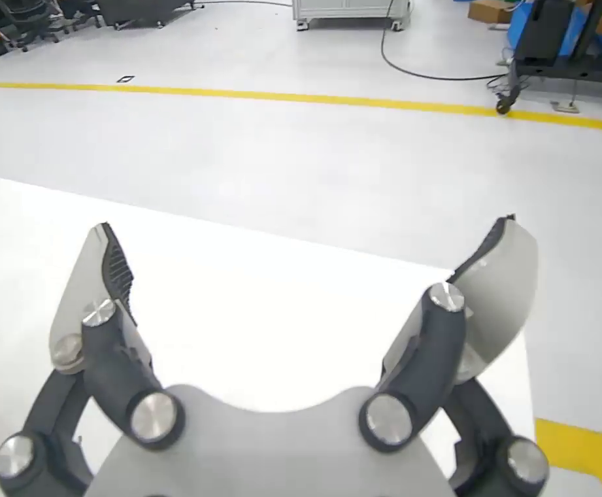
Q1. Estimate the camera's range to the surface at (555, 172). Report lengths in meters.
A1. 1.243 meters from the camera.

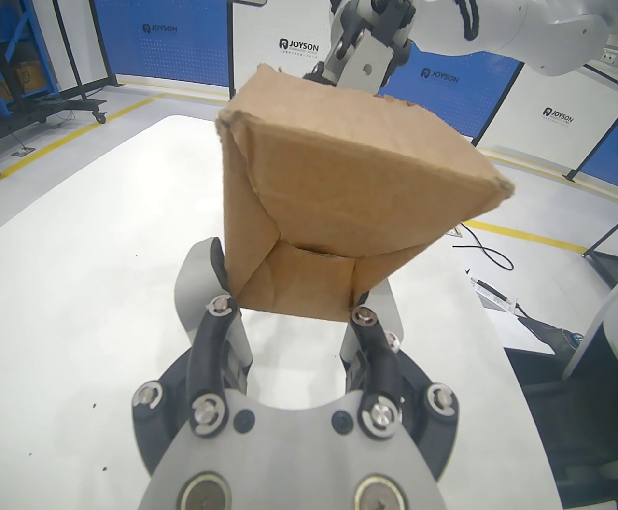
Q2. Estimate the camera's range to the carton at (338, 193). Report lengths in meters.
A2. 0.062 meters from the camera.

